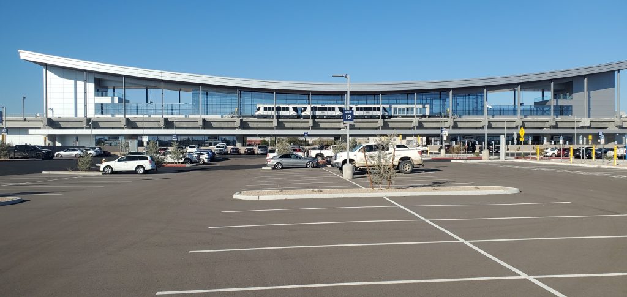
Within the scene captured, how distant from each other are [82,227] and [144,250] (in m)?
3.62

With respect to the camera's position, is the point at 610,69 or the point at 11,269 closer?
the point at 11,269

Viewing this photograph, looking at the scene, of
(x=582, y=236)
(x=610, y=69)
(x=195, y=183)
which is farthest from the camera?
(x=610, y=69)

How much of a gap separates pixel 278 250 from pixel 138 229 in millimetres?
4289

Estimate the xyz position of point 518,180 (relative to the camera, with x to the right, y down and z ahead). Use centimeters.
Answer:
(1063, 168, 2259)

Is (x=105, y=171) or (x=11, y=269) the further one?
(x=105, y=171)

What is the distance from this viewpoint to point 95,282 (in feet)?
20.7

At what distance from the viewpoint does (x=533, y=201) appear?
14344 millimetres

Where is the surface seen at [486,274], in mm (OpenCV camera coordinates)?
(2573, 1867, 6492)

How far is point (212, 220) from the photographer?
11.5 metres

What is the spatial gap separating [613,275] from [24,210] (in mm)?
15381

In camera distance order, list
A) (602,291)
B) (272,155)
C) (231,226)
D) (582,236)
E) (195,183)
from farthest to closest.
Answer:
(272,155)
(195,183)
(231,226)
(582,236)
(602,291)

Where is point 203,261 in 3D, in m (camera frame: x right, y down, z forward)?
(-1.86, 1.92, 7.41)

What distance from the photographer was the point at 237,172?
3281 centimetres

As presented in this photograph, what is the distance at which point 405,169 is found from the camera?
89.8ft

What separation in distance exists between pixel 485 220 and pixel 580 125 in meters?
81.6

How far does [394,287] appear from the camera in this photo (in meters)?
5.96

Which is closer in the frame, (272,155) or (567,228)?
(567,228)

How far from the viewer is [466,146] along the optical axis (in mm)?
72812

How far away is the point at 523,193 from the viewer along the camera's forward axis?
16.8 m

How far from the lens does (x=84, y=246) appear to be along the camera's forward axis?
342 inches

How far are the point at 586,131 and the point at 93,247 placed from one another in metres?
88.1

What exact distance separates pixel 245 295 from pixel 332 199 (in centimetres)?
987
